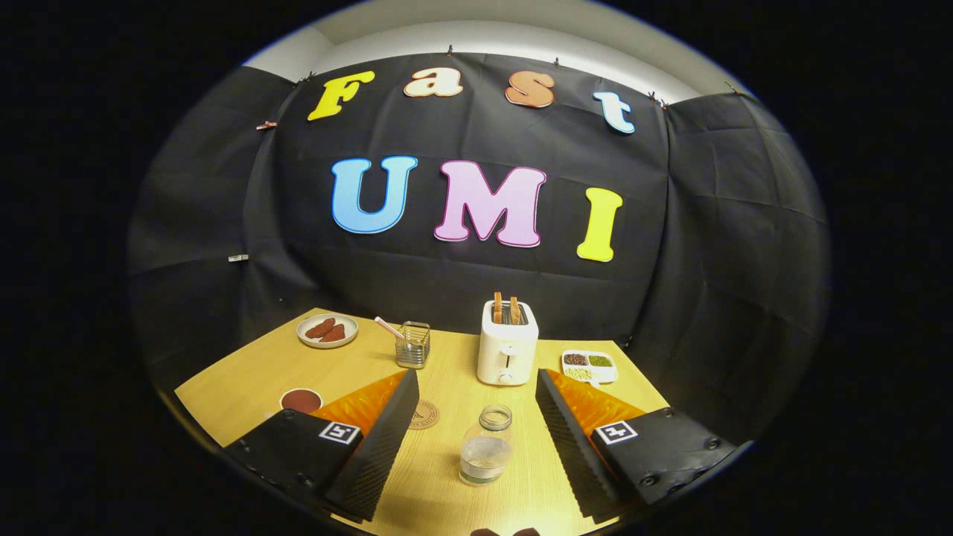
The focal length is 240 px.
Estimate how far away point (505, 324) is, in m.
0.504
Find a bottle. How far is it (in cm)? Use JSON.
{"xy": [488, 438], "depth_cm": 20.1}
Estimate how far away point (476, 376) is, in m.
0.543
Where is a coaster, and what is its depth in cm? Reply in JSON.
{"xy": [425, 419], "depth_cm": 37.6}
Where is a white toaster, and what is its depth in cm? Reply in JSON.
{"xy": [508, 339], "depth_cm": 47.3}
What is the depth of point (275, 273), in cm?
79.0
